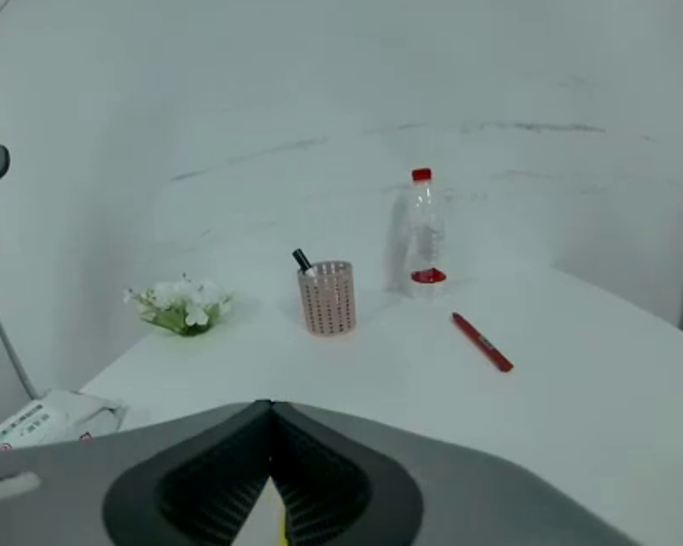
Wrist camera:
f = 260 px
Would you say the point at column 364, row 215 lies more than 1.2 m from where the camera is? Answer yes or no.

no

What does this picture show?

A gripper reaches toward a white table holding white flowers, a pen holder, a clear bottle with a red cap and a red pen.

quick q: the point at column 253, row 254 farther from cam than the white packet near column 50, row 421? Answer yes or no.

yes

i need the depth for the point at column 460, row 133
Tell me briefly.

0.462 m from the camera.

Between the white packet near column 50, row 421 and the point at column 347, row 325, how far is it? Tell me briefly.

Around 0.393 m, point to point.

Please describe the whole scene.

A white table stands against a pale wall with grey streaks, and a dark gripper is visible at the bottom of the view. On the table are a bunch of white flowers with green leaves, a pinkish perforated holder with a dark pen in it, an empty-looking clear bottle with a red cap, and a red pen lying on its own. A white packet with printing on it is at the left edge.

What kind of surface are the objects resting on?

A plain white tabletop

